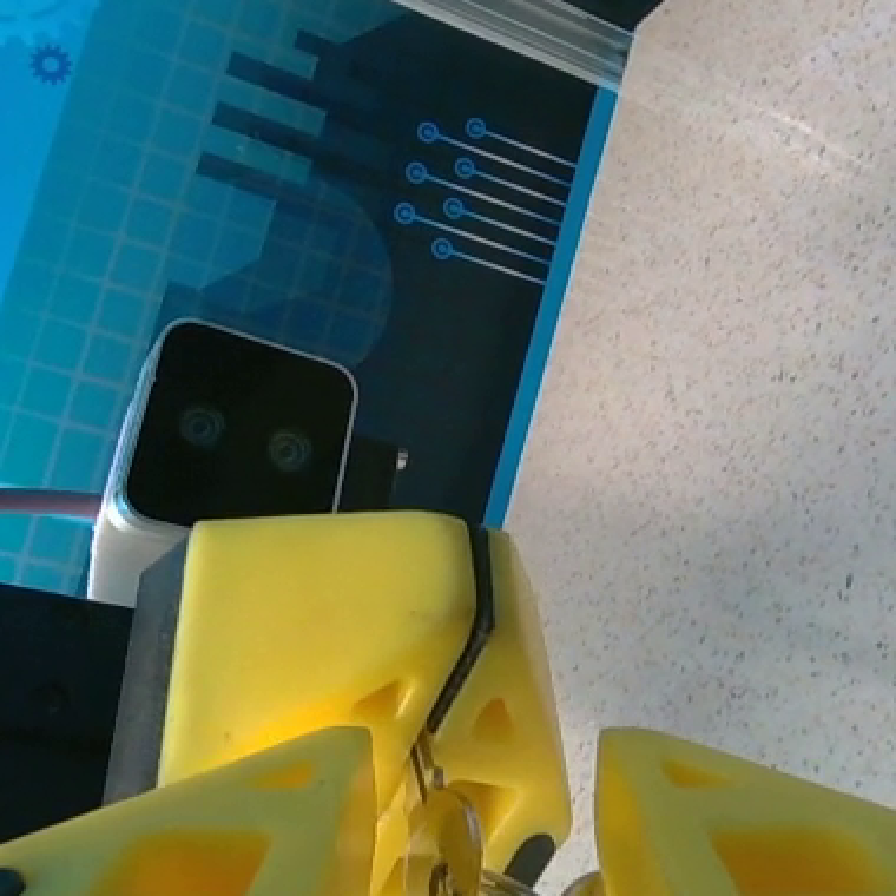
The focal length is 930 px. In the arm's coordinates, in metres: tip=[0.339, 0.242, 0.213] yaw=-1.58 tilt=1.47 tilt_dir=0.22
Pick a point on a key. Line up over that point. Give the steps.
Key: at (442, 786)
Going straight down, the gripper lands at: (483, 772)
Offset right in the image ≈ -0.010 m
Offset up in the image ≈ 0.003 m
Image right, in the arm's axes = (cos(yaw), sin(yaw)) = (cos(-1.58), sin(-1.58)) = (-0.009, -1.000)
Image up, in the arm's axes = (-sin(yaw), cos(yaw)) = (1.000, -0.009)
Move = offset right × image right + offset up × image up = -0.010 × (-0.009, -1.000) + 0.003 × (1.000, -0.009) = (0.003, 0.010) m
New position = tip + move = (0.339, 0.242) + (0.003, 0.010) = (0.342, 0.252) m
Distance to move = √(0.003² + 0.010²) = 0.010 m
Lined up before the move (within 0.02 m)? 0.010 < 0.02, so yes
